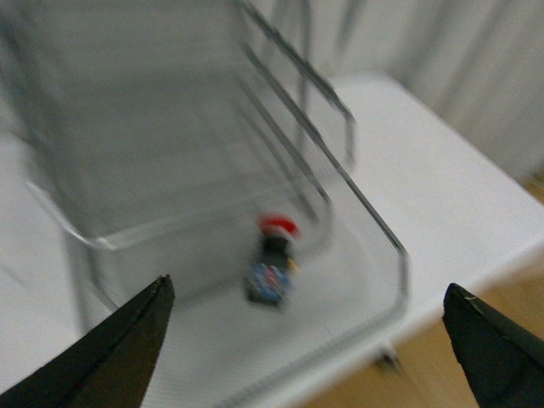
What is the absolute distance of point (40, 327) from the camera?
0.341 m

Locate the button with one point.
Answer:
[272, 264]

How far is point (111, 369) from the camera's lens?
7.0 centimetres

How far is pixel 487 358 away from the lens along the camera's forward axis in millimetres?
80

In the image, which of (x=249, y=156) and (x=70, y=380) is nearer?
(x=70, y=380)

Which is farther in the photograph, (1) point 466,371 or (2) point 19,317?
(2) point 19,317

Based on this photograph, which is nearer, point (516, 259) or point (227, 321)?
point (227, 321)

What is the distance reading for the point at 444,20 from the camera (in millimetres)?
687

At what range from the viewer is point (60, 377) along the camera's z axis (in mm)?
62

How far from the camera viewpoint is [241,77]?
0.505 meters

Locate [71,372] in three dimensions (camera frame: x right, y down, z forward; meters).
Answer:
(-0.038, 0.031, 0.063)

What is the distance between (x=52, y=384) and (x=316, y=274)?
1.173 ft

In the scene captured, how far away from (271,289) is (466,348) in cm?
30.5

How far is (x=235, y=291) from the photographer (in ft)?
1.250

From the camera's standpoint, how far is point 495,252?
50.1cm

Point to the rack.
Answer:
(374, 221)

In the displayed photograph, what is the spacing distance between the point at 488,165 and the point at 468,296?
69.5 cm

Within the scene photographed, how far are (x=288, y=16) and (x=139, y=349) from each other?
51.8 cm

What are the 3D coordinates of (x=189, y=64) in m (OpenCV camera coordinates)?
(-0.116, -0.204, 0.476)
